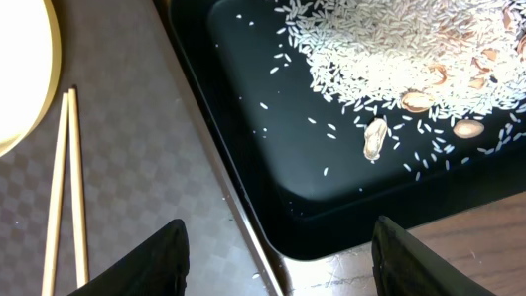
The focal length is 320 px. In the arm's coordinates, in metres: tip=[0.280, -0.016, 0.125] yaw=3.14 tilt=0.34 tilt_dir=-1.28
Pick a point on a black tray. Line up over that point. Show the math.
Black tray: at (318, 210)
Going straight down, the gripper lands at: (294, 158)
Error right in the picture ≈ 0.018 m
Error up in the picture ≈ -0.037 m
Picture right, in the arm's axes = (cos(yaw), sin(yaw)) = (cos(3.14), sin(3.14)) = (-1.000, 0.002)
Picture up, in the arm's axes = (-sin(yaw), cos(yaw)) = (-0.002, -1.000)
Move = error right * picture right + error up * picture up = 0.018 * (-1.000, 0.002) + (-0.037) * (-0.002, -1.000) = (-0.018, 0.037) m
New position = tip + move = (0.280, -0.016) + (-0.018, 0.037) = (0.262, 0.021) m
Distance to move = sqrt((-0.018)^2 + 0.037^2) = 0.041 m
Lined up already (within 0.02 m)? 0.041 >= 0.02, so no
